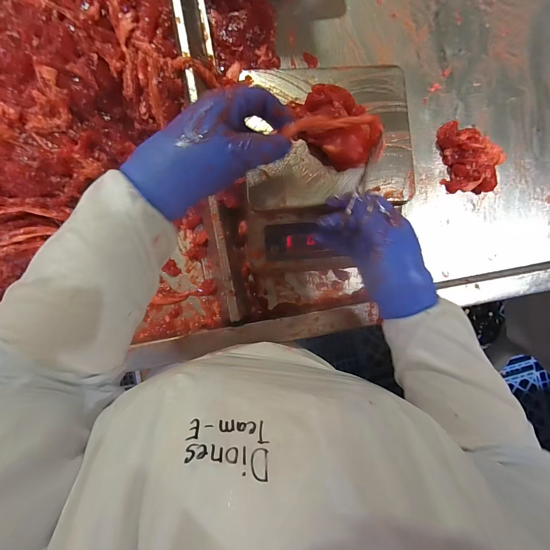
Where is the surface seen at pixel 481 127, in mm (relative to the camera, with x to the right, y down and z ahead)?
(376, -269, 542)

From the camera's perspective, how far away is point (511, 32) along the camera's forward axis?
22.21 inches

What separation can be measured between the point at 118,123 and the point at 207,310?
32.5 centimetres

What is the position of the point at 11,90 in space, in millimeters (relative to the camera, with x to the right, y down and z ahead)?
(-366, -256, 413)

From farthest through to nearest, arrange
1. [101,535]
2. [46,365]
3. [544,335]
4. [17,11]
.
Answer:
[544,335], [17,11], [46,365], [101,535]

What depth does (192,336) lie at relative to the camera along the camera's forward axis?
1.484 feet

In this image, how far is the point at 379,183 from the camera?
39.9 cm

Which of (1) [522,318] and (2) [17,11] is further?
(1) [522,318]

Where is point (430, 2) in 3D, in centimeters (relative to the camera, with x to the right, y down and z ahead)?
(28.5, -49.9, 54.6)

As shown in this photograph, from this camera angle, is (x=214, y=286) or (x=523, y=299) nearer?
(x=214, y=286)

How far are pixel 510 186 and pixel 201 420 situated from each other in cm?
64.3

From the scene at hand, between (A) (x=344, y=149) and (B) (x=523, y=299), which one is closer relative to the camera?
(A) (x=344, y=149)

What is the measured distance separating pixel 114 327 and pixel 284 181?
0.26 metres

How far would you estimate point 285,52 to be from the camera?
524 mm

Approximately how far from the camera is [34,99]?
41.9 centimetres

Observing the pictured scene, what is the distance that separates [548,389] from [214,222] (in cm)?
147.7

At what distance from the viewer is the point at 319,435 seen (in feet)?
0.67

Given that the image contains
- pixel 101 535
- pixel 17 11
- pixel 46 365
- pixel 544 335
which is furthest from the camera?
pixel 544 335

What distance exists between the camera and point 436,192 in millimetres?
534

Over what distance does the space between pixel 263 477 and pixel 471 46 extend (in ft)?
2.49

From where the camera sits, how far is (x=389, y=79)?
40.6 centimetres

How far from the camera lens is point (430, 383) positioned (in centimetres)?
32.6

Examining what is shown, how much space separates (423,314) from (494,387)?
0.386 feet
